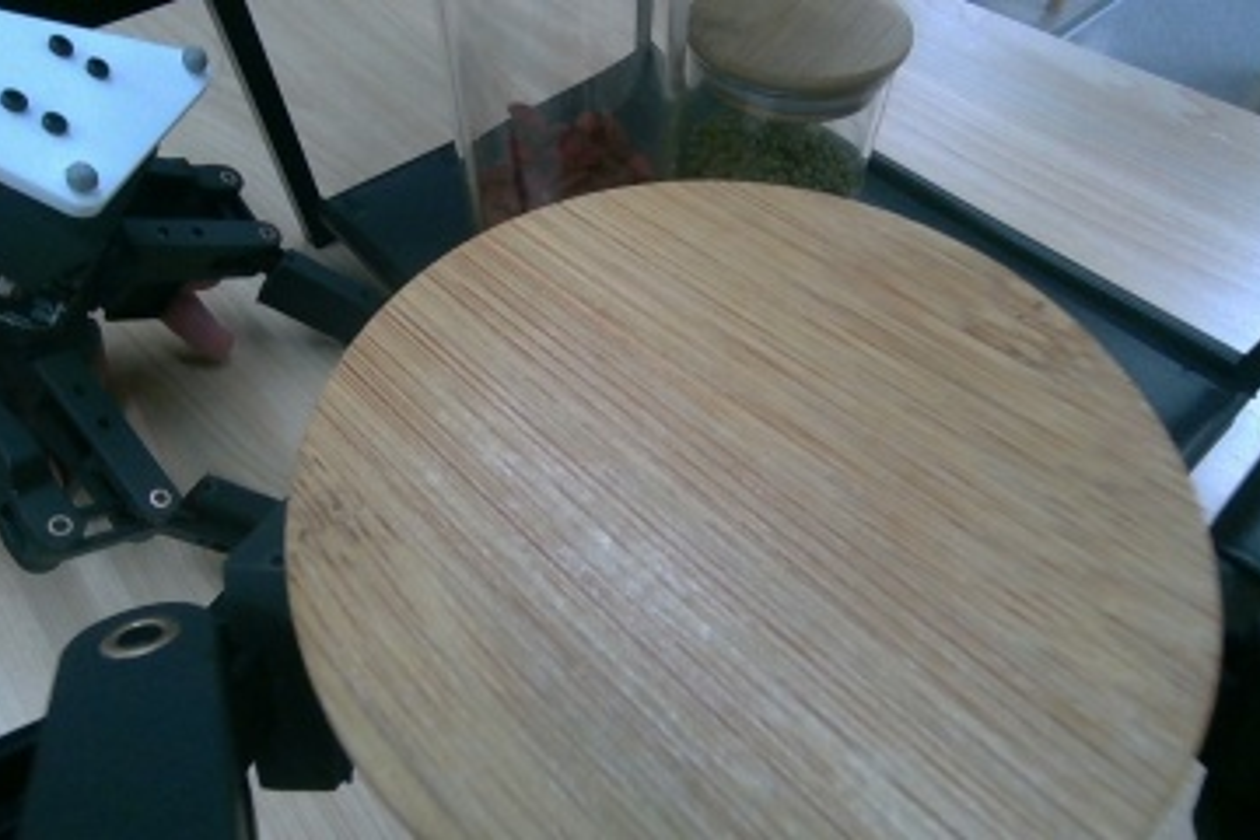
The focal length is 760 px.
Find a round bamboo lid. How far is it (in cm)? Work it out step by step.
Position in the image: (754, 526)
Endpoints: (288, 511), (1198, 511)
Size in the image = 1198 - 288 = 910 px
True size ≈ 8.0 cm
Distance = focal length × true size / size in the image = 760 × 8.0 / 910 = 6.7 cm
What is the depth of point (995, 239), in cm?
29.4
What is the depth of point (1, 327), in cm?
17.6
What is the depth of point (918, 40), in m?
0.417
